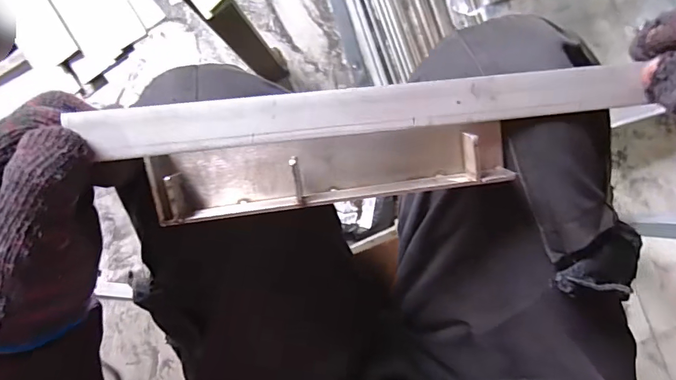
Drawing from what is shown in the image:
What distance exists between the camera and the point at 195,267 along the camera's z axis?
0.940 feet

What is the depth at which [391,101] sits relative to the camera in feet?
0.77

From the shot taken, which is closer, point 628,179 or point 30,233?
point 30,233

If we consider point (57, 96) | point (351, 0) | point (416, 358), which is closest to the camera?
point (57, 96)

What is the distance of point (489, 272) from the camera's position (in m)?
0.28

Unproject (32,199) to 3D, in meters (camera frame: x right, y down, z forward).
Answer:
(-0.137, 0.004, 0.191)

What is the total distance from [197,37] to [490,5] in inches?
19.32

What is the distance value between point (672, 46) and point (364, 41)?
52.8cm

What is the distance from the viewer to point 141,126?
217mm

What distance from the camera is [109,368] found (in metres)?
0.77

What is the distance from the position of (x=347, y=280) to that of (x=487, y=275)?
5.01 inches

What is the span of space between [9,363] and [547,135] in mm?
326

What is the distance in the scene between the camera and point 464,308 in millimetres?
295

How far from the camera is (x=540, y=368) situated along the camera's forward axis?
283 millimetres

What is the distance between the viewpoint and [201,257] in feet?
0.94

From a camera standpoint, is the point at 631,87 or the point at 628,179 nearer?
the point at 631,87

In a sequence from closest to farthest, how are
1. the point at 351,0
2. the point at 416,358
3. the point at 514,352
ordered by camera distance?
the point at 514,352 → the point at 416,358 → the point at 351,0

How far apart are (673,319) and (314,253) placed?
2.327 ft

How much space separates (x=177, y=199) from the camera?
0.25 metres

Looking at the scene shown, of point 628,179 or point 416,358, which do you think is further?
point 628,179

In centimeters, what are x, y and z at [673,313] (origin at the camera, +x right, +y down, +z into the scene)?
(56.6, 20.9, 71.6)

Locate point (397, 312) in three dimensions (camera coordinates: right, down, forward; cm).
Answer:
(5.1, 10.6, 36.8)

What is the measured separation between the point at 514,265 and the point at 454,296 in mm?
52
